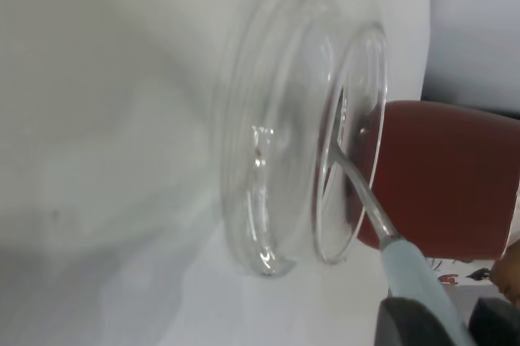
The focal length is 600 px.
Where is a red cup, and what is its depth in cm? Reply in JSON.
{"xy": [451, 178], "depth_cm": 31.7}
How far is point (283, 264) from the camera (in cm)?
25.6
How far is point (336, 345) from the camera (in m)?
0.448
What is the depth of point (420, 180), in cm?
32.2
